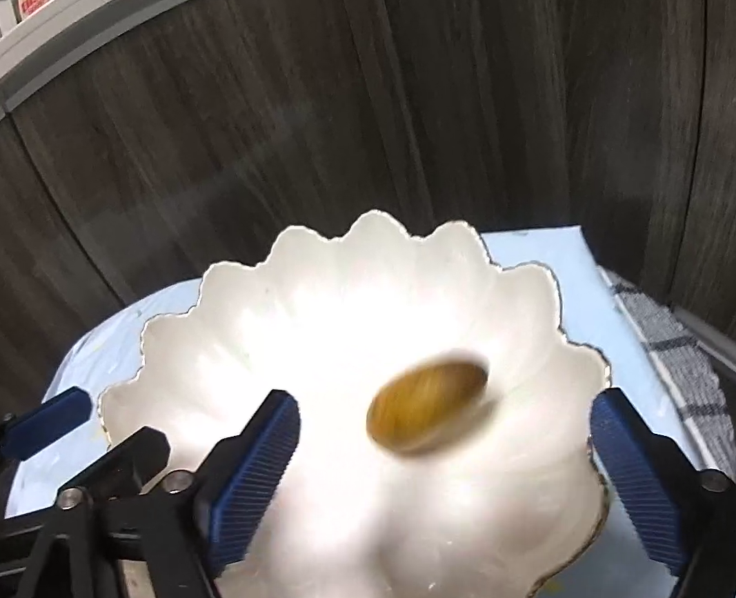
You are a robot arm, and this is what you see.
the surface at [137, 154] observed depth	402 mm
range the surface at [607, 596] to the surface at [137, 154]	535 mm
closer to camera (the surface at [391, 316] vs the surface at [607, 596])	the surface at [607, 596]
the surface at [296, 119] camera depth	465 mm
